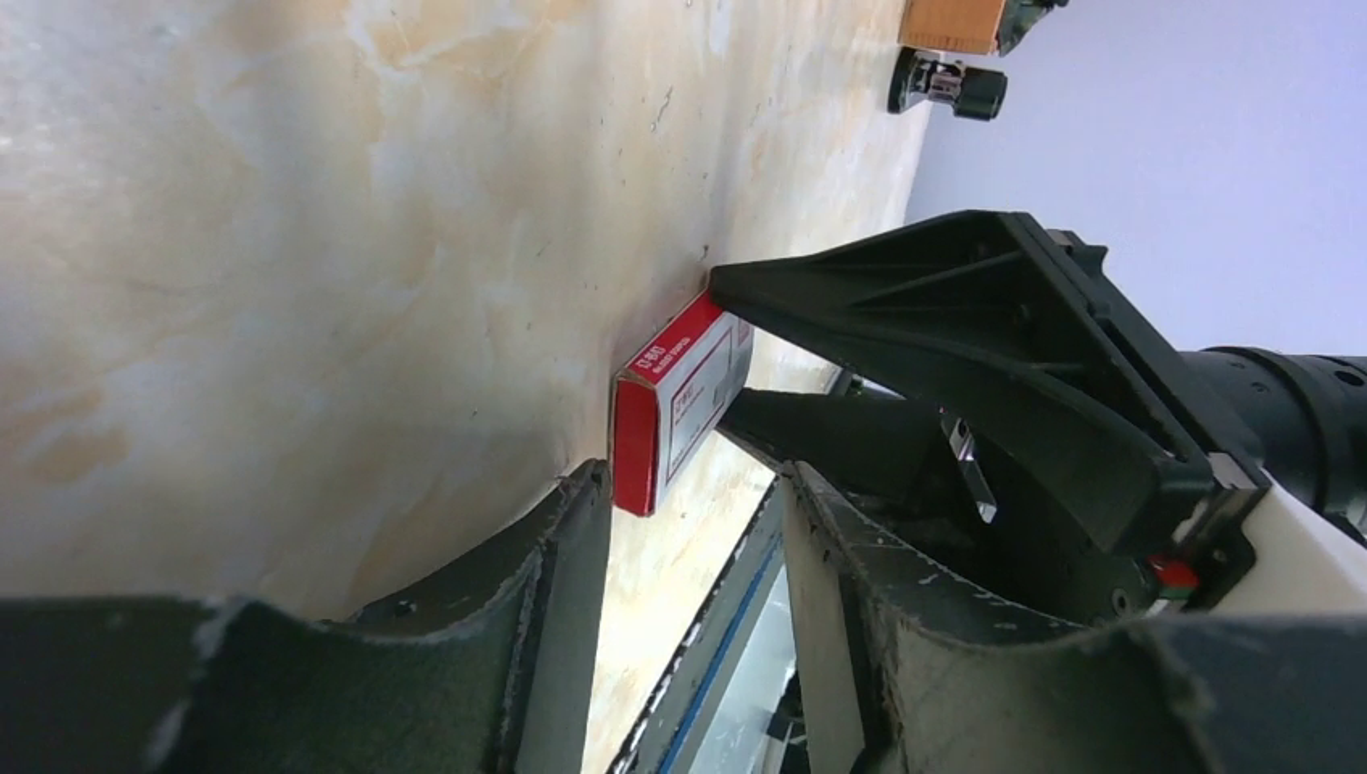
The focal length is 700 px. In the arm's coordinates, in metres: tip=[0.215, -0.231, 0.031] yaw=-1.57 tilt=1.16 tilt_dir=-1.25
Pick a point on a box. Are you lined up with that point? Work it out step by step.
Box: pixel (681, 379)
Spot straight below the gripper: (591, 446)
Gap right in the picture ~ 0.022 m
Gap up in the picture ~ 0.009 m
Picture right, in the arm's axes = (cos(yaw), sin(yaw)) = (cos(-1.57), sin(-1.57)) = (0.001, -1.000)
Picture up, in the arm's axes = (-sin(yaw), cos(yaw)) = (1.000, 0.001)
Move = gap right * picture right + gap up * picture up = 0.022 * (0.001, -1.000) + 0.009 * (1.000, 0.001) = (0.009, -0.022) m
Goal = tip + move = (0.215, -0.231) + (0.009, -0.022) = (0.224, -0.253) m
Length of the move = sqrt(0.009**2 + (-0.022)**2) = 0.024 m
Lined up (within 0.02 m)? 0.024 >= 0.02, so no
